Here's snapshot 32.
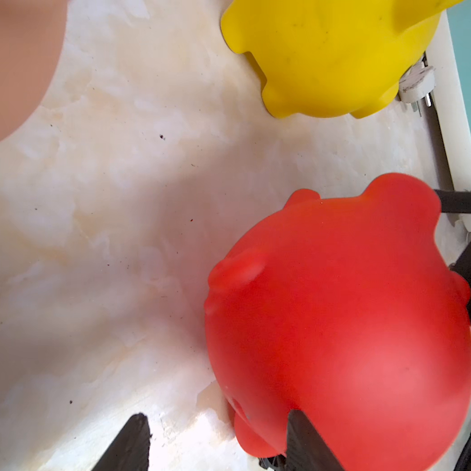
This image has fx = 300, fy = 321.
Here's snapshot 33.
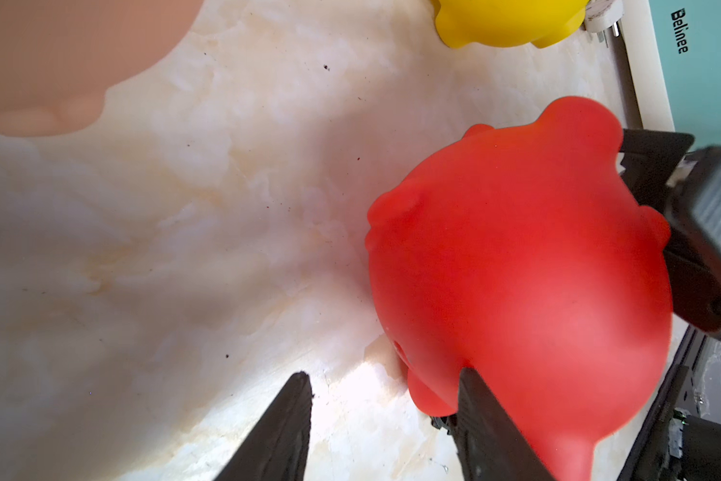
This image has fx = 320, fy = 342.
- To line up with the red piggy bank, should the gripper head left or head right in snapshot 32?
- Right
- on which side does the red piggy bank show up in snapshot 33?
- Right
